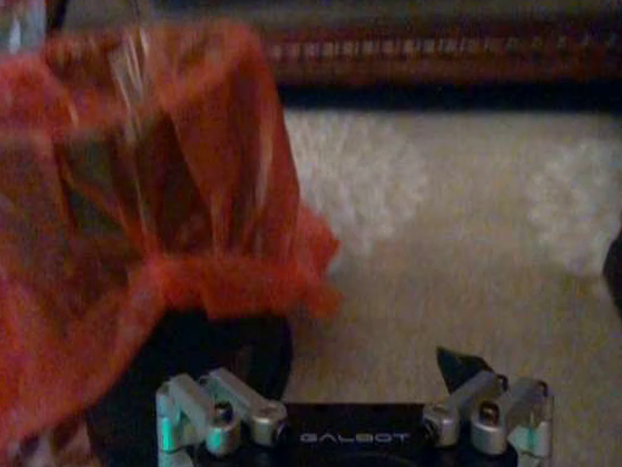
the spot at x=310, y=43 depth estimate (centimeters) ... 79.7
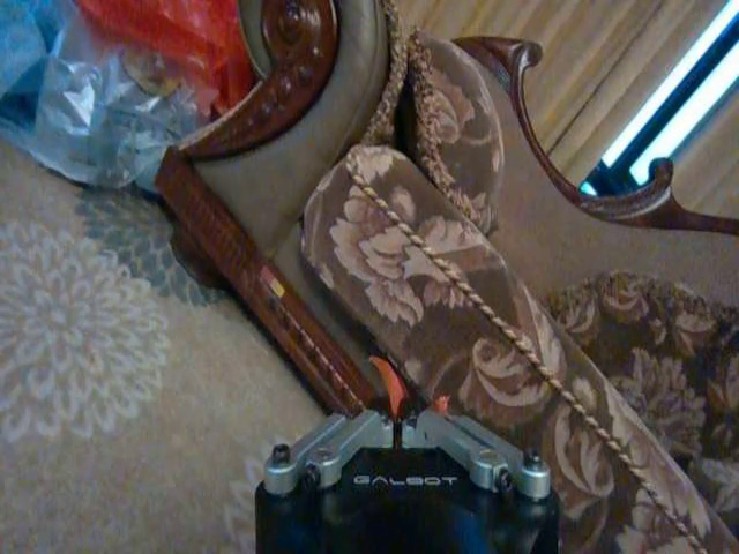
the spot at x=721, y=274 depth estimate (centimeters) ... 134.6
